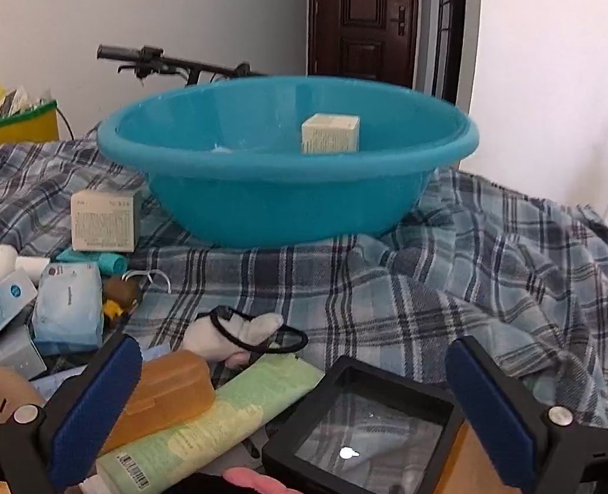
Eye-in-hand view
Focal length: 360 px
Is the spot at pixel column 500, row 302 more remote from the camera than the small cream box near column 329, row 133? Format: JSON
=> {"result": false}
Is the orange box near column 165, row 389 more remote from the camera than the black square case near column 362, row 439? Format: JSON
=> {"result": false}
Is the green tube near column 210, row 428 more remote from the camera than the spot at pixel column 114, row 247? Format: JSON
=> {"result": false}
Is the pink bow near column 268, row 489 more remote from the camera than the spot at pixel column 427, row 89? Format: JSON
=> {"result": false}
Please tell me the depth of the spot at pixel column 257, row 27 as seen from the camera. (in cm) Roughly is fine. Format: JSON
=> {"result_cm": 219}
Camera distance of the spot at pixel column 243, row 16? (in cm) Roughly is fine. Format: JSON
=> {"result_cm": 195}
